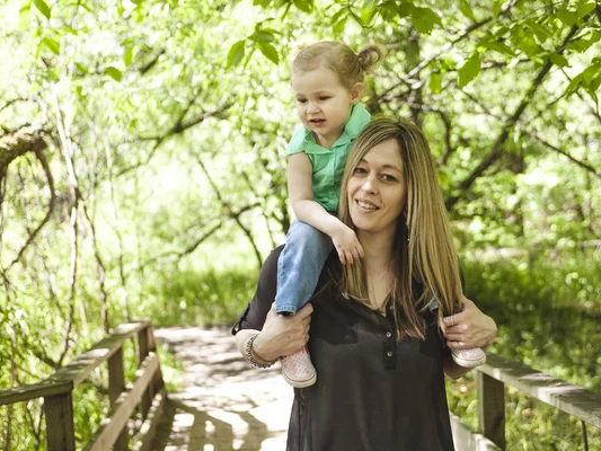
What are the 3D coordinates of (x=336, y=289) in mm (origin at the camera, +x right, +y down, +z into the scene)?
(104, 184, 2176)

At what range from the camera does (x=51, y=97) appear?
5207 millimetres

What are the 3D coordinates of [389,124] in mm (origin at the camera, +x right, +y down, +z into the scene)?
(253, -286, 2135)

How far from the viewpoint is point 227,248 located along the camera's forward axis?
611 inches

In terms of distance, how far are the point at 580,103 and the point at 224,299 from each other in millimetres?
5834

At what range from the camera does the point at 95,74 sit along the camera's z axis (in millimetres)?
6804

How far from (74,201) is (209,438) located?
1905 mm

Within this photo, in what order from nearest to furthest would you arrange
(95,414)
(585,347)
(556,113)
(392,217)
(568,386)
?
(392,217)
(568,386)
(95,414)
(585,347)
(556,113)

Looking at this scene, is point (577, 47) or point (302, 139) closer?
point (302, 139)

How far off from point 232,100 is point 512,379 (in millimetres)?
4372

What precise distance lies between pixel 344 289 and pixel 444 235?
0.32 m

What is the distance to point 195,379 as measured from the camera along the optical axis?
7548mm

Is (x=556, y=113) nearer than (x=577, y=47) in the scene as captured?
No

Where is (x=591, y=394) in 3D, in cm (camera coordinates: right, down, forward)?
(103, 60, 268)

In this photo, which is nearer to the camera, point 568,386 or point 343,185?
point 343,185

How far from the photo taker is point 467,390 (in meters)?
6.63

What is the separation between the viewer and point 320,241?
2.19 metres

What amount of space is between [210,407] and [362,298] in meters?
4.45

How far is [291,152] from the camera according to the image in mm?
2422

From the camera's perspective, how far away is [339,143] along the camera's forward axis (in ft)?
7.84

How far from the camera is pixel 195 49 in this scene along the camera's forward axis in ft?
20.4

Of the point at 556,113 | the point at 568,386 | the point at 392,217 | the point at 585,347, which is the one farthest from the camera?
the point at 556,113

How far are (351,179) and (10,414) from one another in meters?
2.17
